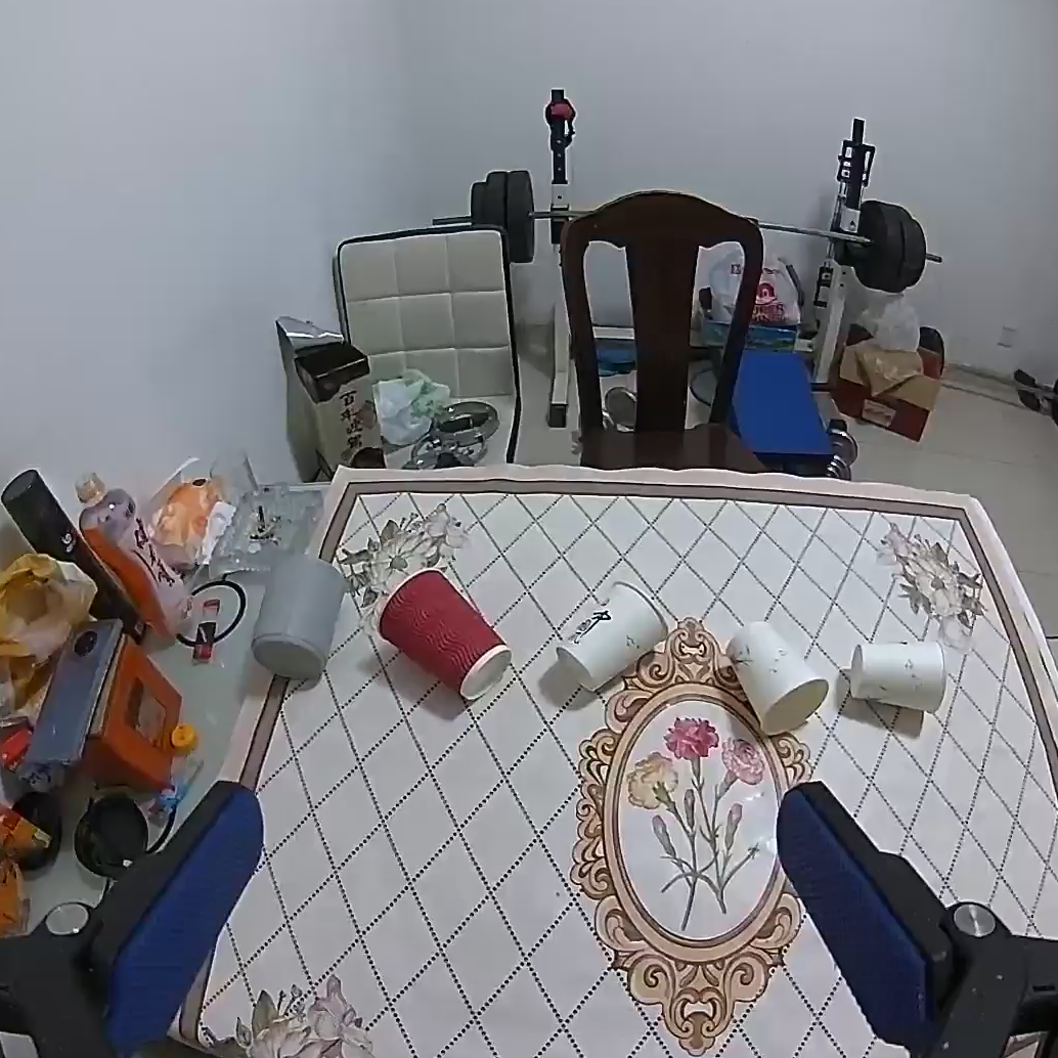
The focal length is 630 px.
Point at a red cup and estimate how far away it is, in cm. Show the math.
Pixel: (441, 632)
Edge pixels: (397, 586), (487, 688)
Size in the image = √((487 - 397)² + (688 - 586)²) = 136 px
Physical size ≈ 12.5 cm
Distance from the camera = focal length · physical size / size in the image = 630 · 12.5 / 136 = 57.9 cm
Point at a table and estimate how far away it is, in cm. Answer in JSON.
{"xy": [1022, 829], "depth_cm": 43.1}
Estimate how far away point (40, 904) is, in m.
0.454
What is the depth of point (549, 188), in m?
1.855
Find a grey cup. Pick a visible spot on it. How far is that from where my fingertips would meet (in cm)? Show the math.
Where the fingertips would meet: at (513, 766), depth ≈ 13.1 cm
Grey cup: at (300, 626), depth ≈ 57.2 cm
Forward = object depth - fingertip depth = 57.2 - 13.1 = 44.1 cm
Right of the fingertips ≈ -20.3 cm
Down from the fingertips ≈ -1.1 cm
Total distance = √(forward² + right² + down²) = √(44.1² + (-20.3)² + (-1.1)²) = 48.6 cm
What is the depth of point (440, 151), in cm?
177.8
